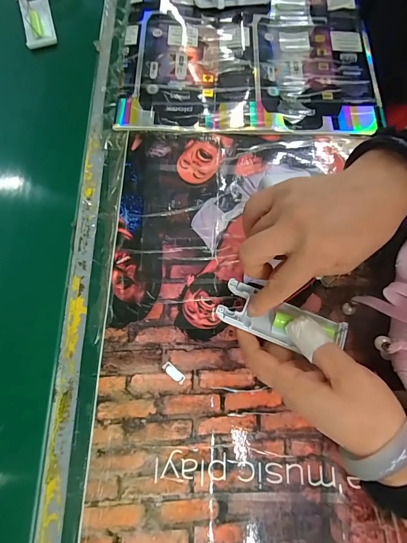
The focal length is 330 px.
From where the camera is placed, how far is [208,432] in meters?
0.291

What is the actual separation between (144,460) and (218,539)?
8.2cm

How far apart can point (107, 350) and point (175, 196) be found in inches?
6.88

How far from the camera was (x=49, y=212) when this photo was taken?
0.740 m

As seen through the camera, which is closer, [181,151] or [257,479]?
[257,479]

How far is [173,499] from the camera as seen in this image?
0.273m

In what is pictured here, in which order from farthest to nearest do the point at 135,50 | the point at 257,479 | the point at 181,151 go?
the point at 135,50 → the point at 181,151 → the point at 257,479

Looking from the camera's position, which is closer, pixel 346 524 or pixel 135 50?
pixel 346 524

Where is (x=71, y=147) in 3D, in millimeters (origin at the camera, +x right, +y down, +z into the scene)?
(-385, -359, 950)

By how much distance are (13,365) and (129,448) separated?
1.583 ft

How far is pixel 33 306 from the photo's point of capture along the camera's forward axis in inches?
27.69

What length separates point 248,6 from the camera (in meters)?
0.456

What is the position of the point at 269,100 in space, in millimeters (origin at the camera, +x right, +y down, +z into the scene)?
(79, -206, 405)

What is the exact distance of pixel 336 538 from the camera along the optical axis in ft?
0.880

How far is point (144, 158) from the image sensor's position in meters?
0.377

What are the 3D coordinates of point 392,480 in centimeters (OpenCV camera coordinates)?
(12.2, 13.6, 22.2)

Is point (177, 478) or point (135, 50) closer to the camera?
point (177, 478)

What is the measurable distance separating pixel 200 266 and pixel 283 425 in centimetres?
16.4

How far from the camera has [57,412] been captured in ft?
0.968

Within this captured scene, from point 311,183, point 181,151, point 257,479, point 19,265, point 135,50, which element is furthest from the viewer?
point 19,265

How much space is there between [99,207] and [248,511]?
0.315m

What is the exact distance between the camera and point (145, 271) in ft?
1.096

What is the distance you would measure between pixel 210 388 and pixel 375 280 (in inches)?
7.62
